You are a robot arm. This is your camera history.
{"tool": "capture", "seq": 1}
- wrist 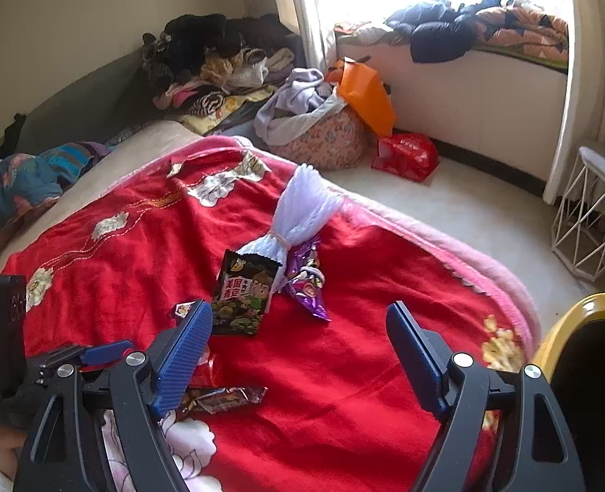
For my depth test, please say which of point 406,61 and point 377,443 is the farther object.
point 406,61
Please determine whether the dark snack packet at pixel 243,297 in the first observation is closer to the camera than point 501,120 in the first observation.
yes
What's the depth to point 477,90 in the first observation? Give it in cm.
approximately 92.7cm
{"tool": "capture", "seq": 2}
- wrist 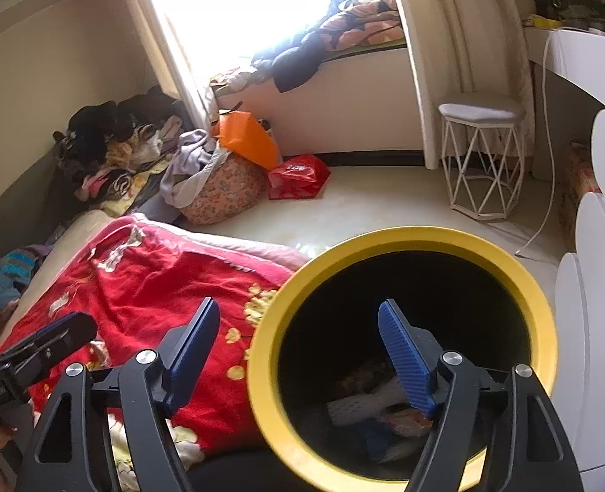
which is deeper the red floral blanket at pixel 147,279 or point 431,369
the red floral blanket at pixel 147,279
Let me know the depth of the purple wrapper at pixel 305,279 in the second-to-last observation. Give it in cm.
approximately 23.7cm
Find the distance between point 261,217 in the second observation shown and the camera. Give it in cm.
approximately 146.2cm
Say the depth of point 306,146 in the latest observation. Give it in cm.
approximately 160.3cm
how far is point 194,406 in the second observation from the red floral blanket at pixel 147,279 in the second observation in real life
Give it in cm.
approximately 24.8cm
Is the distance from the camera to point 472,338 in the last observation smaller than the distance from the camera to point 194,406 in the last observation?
no
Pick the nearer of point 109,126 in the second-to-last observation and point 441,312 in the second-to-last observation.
point 441,312 in the second-to-last observation
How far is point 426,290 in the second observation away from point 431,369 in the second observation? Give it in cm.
approximately 24.3cm
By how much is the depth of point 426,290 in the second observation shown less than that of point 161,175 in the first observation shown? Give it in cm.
27.2cm
